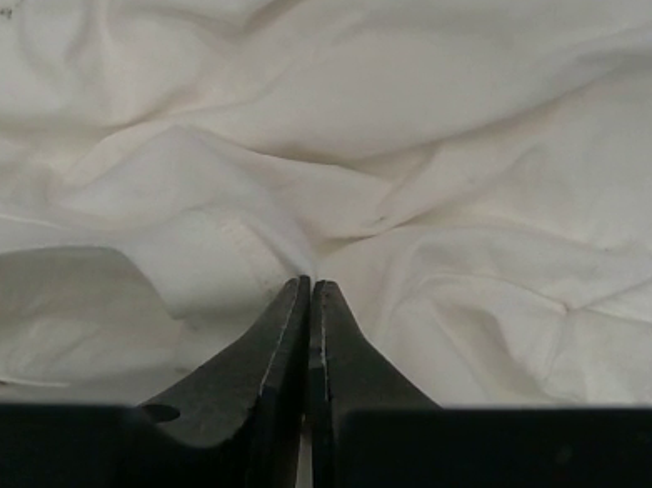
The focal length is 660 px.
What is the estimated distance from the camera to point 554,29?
9.40 inches

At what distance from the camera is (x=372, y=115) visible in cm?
24.5

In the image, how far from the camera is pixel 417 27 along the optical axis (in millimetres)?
245

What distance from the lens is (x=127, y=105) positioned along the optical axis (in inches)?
10.42

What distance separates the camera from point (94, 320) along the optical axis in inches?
8.99

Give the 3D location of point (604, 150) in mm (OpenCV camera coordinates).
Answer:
(108, -36, 249)

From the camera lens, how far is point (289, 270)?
182mm

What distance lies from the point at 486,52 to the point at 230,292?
0.14 m

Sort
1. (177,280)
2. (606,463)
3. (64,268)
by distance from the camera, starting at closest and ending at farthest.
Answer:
(606,463) → (177,280) → (64,268)

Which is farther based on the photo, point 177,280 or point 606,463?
point 177,280

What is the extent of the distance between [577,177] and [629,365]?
0.247 ft

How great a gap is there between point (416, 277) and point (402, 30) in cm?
9.4

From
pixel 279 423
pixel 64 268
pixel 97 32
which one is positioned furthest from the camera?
pixel 97 32

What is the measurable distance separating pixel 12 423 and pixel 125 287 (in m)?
0.19

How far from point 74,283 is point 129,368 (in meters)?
0.04

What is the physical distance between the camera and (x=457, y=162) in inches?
9.87

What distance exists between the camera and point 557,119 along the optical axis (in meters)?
0.25

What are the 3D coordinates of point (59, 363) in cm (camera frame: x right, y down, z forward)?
(-9.3, 4.2, 23.0)

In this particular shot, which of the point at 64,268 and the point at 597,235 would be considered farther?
the point at 597,235

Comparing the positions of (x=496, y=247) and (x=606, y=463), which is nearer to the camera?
(x=606, y=463)

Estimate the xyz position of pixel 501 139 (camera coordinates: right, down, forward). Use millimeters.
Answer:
(67, -40, 248)

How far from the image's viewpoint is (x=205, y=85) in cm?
27.2
